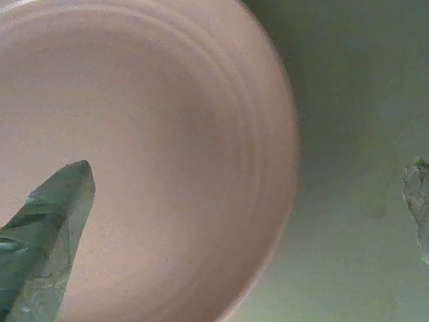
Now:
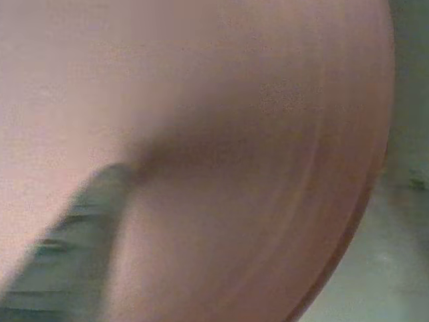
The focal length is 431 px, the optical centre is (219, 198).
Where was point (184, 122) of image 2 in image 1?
[164, 178]
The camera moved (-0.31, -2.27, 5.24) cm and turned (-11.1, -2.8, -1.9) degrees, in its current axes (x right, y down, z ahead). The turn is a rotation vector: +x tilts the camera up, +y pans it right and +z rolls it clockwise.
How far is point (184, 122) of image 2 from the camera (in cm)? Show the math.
Same point in image 1: (164, 178)
Lens distortion: small
Corrected for the turn = (164, 178) rotated by (11.1, 2.8, 1.9) degrees = (186, 91)
Disparity in y = 91 - 122 = -31 px
Pixels from centre = 91 - 198 = -107 px
Depth = (focal length · move down - pixels from centre · move ahead) / disparity = (431 · (-2.27) - (-107) · 5.24) / (-31) = (-978.37 - (-560.68)) / (-31) = -417.69 / (-31) = 13.5 cm
